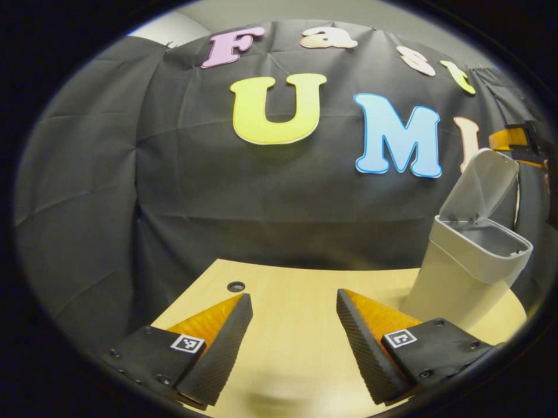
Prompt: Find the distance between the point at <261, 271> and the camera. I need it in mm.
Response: 632 millimetres

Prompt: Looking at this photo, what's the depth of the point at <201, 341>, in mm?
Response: 63 millimetres

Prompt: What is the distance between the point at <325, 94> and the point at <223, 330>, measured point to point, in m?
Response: 0.710 metres

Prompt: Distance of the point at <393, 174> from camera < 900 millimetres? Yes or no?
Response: yes

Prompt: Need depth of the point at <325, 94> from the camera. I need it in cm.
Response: 51.6 centimetres

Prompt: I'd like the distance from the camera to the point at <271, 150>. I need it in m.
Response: 0.591 metres

